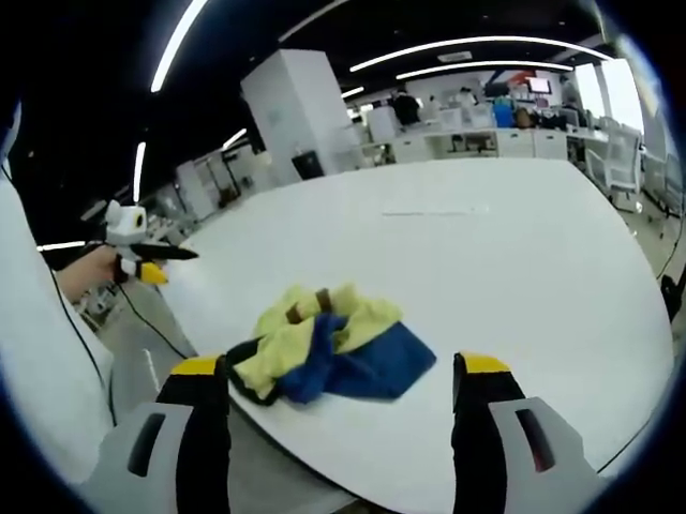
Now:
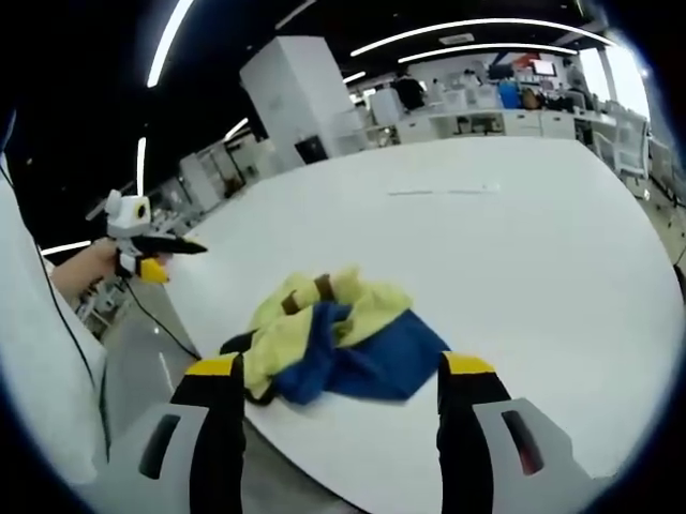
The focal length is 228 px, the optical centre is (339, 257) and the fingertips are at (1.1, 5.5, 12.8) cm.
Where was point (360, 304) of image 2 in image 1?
[355, 316]
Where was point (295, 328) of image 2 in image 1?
[298, 336]
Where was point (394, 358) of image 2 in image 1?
[387, 363]
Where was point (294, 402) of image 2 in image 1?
[297, 401]
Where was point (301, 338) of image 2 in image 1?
[304, 345]
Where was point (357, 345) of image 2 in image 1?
[353, 351]
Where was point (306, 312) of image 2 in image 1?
[308, 322]
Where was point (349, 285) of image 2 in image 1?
[347, 299]
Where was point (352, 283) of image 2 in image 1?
[348, 297]
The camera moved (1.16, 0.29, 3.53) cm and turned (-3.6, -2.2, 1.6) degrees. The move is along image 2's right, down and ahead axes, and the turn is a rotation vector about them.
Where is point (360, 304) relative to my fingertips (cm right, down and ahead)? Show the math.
Same point in image 1: (355, 316)
Lens distortion: small
Corrected for the turn = (355, 316) rotated by (3.6, 2.2, -1.6) degrees = (365, 301)
Disparity in x = 365 − 360 = 5 px, too small to triangulate
Estimated depth ≈ 29.5 cm
Right of the camera = (x − centre x) × depth / focal length = (360 − 339) × 29.5 / 228 = 2.7 cm
Down from the camera = (y − centre y) × depth / focal length = (304 − 257) × 29.5 / 228 = 6.1 cm
Offset = (right, down, depth) − fingertips = (2.7, 6.1, 29.5) − (1.1, 5.5, 12.8) = (1.6, 0.6, 16.7) cm
Is that point where the fingertips would close? no
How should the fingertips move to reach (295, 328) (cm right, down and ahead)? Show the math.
Same point in image 1: (298, 336)
Lens distortion: small
Corrected for the turn = (298, 336) rotated by (3.6, 2.2, -1.6) degrees = (310, 321)
Disparity in x = 310 − 295 = 15 px
Pixels from centre = 310 − 339 = -29 px
Depth = (focal length × move right − pixels from centre × move ahead) / disparity = (228 × 1.16 − (-29) × 3.53) / 15 = (264.48 − (-102.37)) / 15 = 366.85 / 15 = 24.5 cm
Right of the camera ≈ -4.9 cm
Down from the camera ≈ 8.0 cm
Offset = (right, down, depth) − fingertips = (-4.9, 8.0, 24.5) − (1.1, 5.5, 12.8) = (-6.0, 2.5, 11.7) cm
Is that point where the fingertips would close? no
